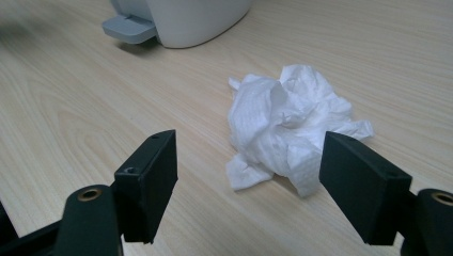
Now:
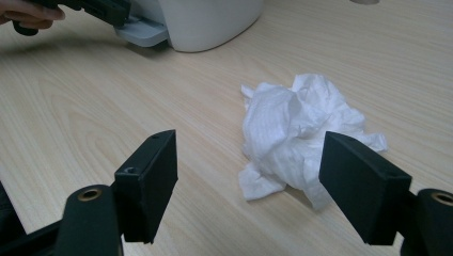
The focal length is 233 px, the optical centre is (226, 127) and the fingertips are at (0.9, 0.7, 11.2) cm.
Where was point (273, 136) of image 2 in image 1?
[256, 124]
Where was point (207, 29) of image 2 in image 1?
[195, 25]
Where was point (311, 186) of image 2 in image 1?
[295, 172]
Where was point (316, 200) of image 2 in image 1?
[301, 186]
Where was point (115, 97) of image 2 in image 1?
[105, 95]
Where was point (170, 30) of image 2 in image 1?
[158, 27]
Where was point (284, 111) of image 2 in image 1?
[266, 98]
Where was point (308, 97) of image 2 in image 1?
[295, 88]
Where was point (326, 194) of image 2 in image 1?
[311, 181]
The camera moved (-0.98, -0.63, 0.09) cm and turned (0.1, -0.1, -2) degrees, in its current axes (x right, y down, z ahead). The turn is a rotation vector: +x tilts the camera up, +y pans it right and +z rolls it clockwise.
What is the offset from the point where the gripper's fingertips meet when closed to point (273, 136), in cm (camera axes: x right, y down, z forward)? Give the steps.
Match in image 1: (256, 124)
Lens distortion: small
Without the rotation = (256, 124) rotated by (-0.1, 0.1, 2) degrees = (256, 125)
Parallax in x = 256 − 273 = -17 px
Pixels from centre = 256 − 226 = 30 px
Depth = (focal length × move right − pixels from centre × move ahead) ÷ parallax = (233 × (-0.98) − 30 × 0.09) ÷ (-17) = (-228.34 − 2.7) ÷ (-17) = -231.04 ÷ (-17) = 13.6 cm
Right of the camera = (x − centre x) × depth ÷ focal length = (273 − 226) × 13.6 ÷ 233 = 2.7 cm
Down from the camera = (y − centre y) × depth ÷ focal length = (136 − 127) × 13.6 ÷ 233 = 0.5 cm
From the fingertips = (right, down, depth) − fingertips = (2.7, 0.5, 13.6) − (0.9, 0.7, 11.2) = (1.8, -0.2, 2.4) cm
Between the fingers? no
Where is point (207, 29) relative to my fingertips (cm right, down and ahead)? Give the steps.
Match in image 1: (195, 25)
Lens distortion: small
Without the rotation = (195, 25) rotated by (-0.1, 0.1, 2) degrees = (199, 24)
Parallax in x = 199 − 207 = -8 px, too small to triangulate
Estimated depth ≈ 26.9 cm
Right of the camera ≈ -2.1 cm
Down from the camera ≈ -11.5 cm
From the fingertips = (right, down, depth) − fingertips = (-2.1, -11.5, 26.9) − (0.9, 0.7, 11.2) = (-3.0, -12.2, 15.7) cm
Between the fingers? no
